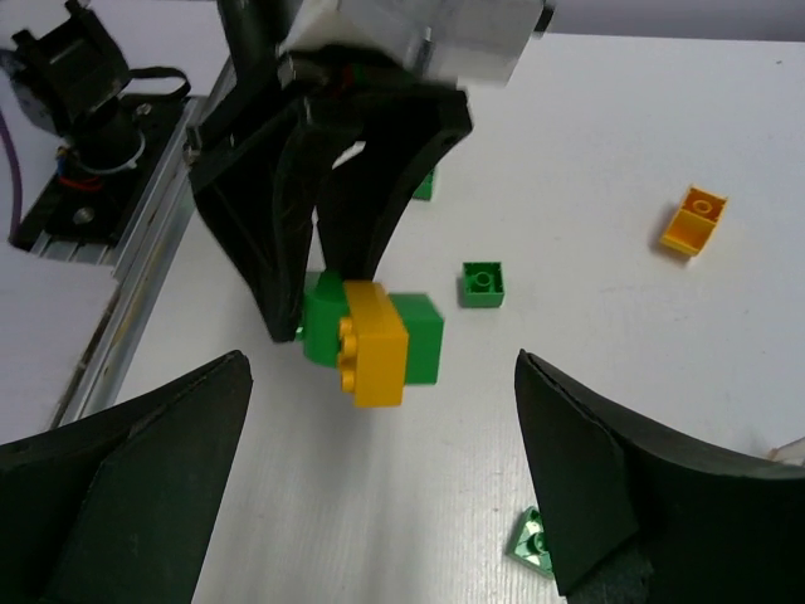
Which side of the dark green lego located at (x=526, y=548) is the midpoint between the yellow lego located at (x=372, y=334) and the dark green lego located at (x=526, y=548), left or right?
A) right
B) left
B)
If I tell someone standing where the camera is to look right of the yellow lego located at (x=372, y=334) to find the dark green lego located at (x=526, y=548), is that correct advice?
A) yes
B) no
A)
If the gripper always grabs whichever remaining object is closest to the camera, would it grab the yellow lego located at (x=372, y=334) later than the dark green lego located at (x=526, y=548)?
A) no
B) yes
A)
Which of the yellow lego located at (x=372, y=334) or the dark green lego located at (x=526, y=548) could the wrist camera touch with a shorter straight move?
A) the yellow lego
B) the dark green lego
A)
